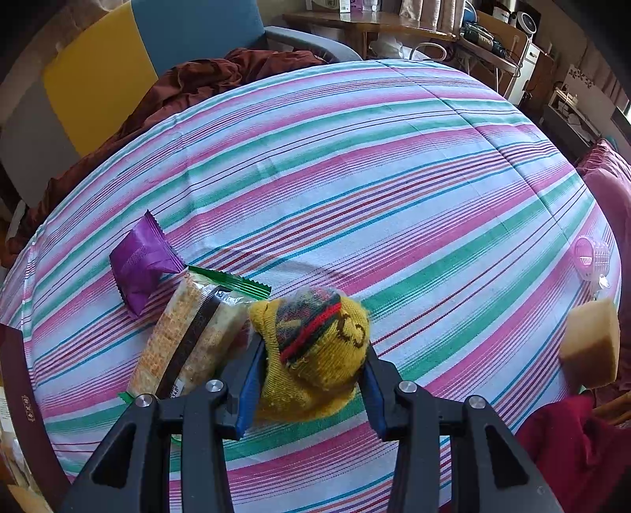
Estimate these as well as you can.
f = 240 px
Comparing the yellow knitted ball near (315,351) with the cracker pack near (193,335), the nearer to the camera is the yellow knitted ball.
Between the spot at pixel (473,329) and the spot at pixel (175,277), the greater distance from the camera belongs to the spot at pixel (175,277).
The distance from the camera to the purple packet near (140,262) is 127 millimeters.
From where the picture was taken, the spot at pixel (353,174) is about 178 millimeters away.
From the lens, the spot at pixel (314,426) is about 114 millimeters away.
The camera sees the spot at pixel (352,424) at a depth of 112 millimeters.
